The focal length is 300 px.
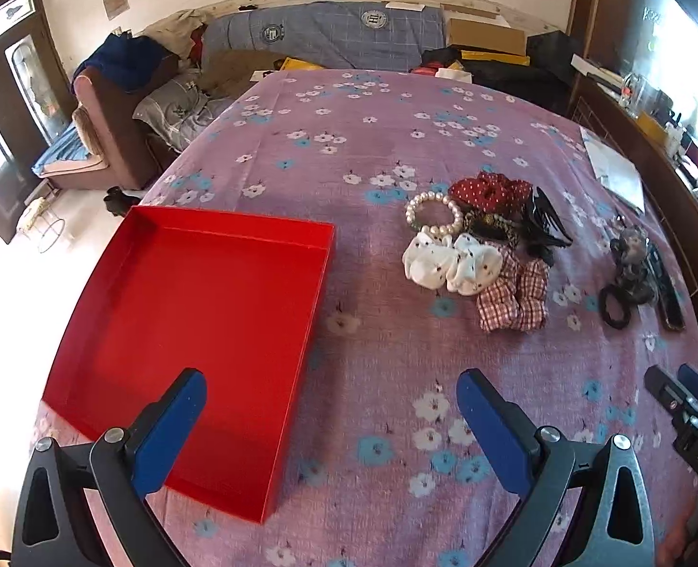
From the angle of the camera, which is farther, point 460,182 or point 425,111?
point 425,111

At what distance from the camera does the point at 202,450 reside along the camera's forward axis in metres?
0.176

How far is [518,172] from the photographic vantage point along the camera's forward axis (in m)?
0.355

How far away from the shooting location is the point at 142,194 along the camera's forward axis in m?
1.485

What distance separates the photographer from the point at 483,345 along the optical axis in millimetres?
227

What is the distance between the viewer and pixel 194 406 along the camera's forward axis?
0.094 m

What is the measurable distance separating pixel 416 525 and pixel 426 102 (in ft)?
1.951

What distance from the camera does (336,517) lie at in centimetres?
15.8

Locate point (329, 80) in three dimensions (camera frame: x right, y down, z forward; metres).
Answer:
(-0.034, -0.425, 0.516)

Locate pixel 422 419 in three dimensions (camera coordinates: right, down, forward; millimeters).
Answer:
(55, 99, 197)

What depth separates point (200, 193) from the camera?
325 millimetres

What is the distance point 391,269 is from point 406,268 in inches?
0.93

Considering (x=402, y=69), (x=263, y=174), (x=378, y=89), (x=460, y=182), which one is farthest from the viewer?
(x=402, y=69)

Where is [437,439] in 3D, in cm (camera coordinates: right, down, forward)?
(6.6, 11.3, 18.8)

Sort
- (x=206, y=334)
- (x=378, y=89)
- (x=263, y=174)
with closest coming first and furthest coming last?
(x=206, y=334) < (x=263, y=174) < (x=378, y=89)

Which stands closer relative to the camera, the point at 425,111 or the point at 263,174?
the point at 263,174

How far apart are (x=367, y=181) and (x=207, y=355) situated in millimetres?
251

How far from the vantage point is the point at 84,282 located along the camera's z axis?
3.825 ft

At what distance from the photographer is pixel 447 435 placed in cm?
19.0

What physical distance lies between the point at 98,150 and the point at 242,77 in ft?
3.201

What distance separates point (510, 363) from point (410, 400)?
9.2 centimetres

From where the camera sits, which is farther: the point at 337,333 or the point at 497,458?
the point at 337,333

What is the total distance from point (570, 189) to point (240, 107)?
0.574m
